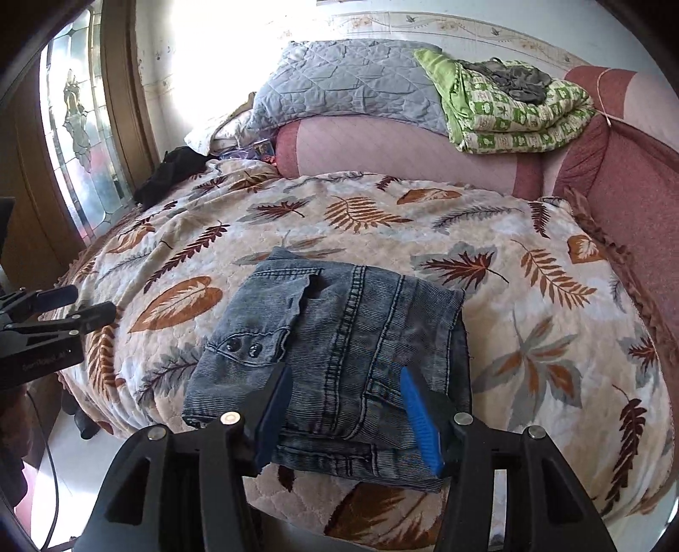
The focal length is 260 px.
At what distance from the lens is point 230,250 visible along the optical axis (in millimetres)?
415

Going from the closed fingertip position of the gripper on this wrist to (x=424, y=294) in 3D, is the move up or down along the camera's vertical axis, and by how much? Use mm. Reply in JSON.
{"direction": "up", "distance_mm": 41}

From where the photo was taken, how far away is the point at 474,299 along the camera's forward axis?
301 millimetres

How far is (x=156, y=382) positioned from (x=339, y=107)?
0.732m

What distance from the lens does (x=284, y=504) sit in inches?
6.59

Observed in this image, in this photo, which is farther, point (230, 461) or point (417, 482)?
point (417, 482)

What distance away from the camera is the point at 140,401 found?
223 millimetres

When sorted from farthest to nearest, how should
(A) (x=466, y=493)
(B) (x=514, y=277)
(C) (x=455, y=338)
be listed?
(B) (x=514, y=277), (C) (x=455, y=338), (A) (x=466, y=493)

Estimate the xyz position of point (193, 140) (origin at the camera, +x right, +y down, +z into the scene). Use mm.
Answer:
(-542, -573, 692)

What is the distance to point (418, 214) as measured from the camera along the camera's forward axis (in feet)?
1.496

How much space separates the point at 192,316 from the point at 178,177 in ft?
2.414

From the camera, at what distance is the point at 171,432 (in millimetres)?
63

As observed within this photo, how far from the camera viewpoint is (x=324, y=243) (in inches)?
16.11

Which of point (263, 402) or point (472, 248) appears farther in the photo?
point (472, 248)

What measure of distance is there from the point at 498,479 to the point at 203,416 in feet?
0.808

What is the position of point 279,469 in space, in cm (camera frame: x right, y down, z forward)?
(-5.6, 14.6, 18.5)

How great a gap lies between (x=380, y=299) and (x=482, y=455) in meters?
0.185

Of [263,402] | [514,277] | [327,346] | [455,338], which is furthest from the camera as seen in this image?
[514,277]

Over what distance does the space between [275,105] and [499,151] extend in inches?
24.55

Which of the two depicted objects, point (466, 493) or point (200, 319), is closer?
point (466, 493)

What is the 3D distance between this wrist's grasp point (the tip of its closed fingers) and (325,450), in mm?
76

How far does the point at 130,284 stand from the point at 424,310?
46.6cm

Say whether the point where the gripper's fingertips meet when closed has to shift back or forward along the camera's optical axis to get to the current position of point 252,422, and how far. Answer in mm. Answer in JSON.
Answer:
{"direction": "back", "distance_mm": 56}

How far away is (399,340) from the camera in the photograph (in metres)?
0.214

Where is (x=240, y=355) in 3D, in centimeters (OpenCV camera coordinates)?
(-9.2, 5.0, 21.4)

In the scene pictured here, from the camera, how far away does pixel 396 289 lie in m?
0.237

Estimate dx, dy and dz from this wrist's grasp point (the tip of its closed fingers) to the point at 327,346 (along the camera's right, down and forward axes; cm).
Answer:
(-1.4, 0.0, 7.4)
